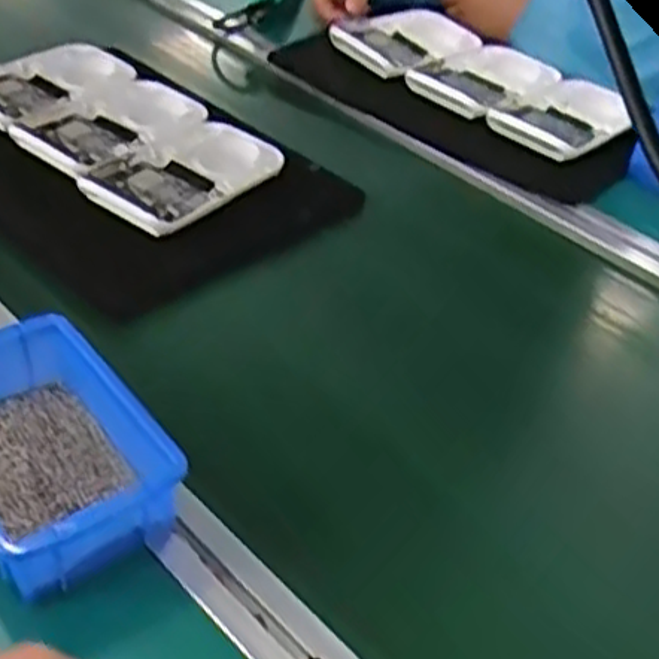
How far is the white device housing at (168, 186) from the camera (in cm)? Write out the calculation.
Endpoints: (108, 212), (266, 140)
Real size ≈ 14.2 cm
Size in the image = √((266 − 108)² + (212 − 140)²) = 174 px
Focal length ≈ 930 px
Depth = focal length × real size ÷ size in the image = 930 × 14.2 ÷ 174 = 75.9 cm
